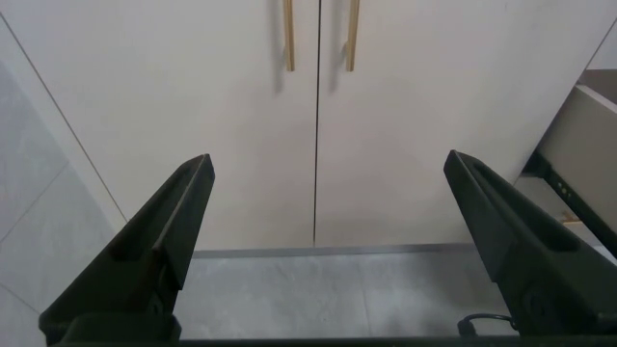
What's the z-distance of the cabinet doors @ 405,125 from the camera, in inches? Somewhere near 20.9 in.
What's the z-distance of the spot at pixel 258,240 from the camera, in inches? Somewhere near 29.0 in.
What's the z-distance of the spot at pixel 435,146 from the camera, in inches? Somewhere near 22.3 in.
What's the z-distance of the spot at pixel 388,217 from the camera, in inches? Somewhere near 28.1 in.
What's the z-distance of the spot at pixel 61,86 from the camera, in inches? Somewhere near 17.1 in.
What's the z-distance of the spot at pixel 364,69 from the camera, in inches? Somewhere near 17.9 in.
